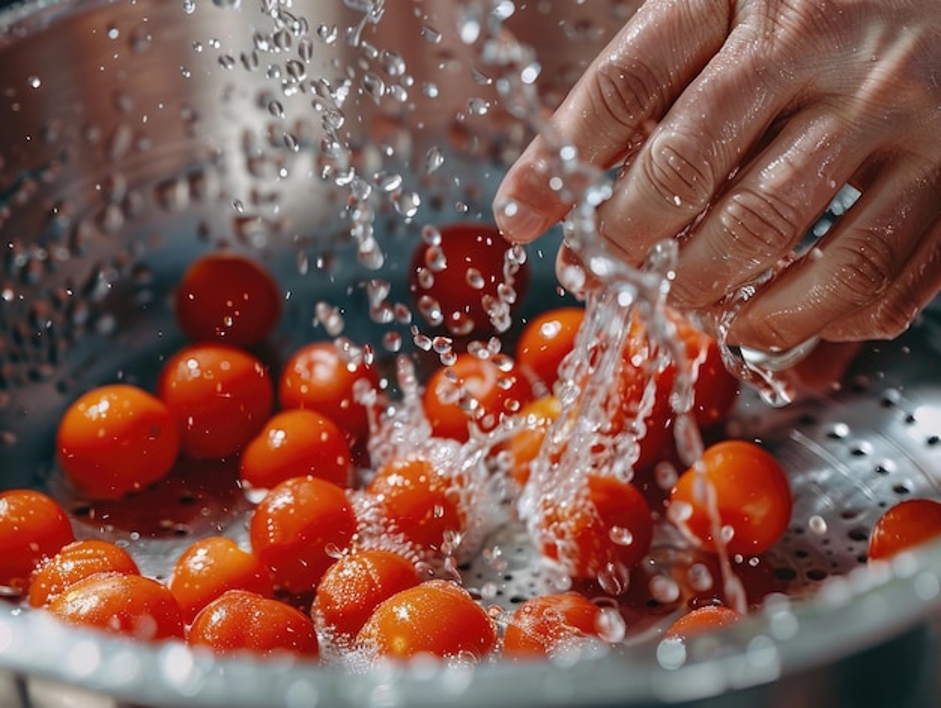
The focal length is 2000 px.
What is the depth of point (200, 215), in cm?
56.2
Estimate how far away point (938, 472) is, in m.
0.499
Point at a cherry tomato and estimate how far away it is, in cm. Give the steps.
Location: (429, 624)
Opposite edges: (363, 626), (492, 623)
Span in the image = sqrt((492 - 363)^2 + (626 - 623)^2) = 129 px
Real span: about 2.7 cm
Distance from the camera = focal length * real span / span in the image = 2000 * 2.7 / 129 = 41.9 cm
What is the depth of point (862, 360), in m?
0.532
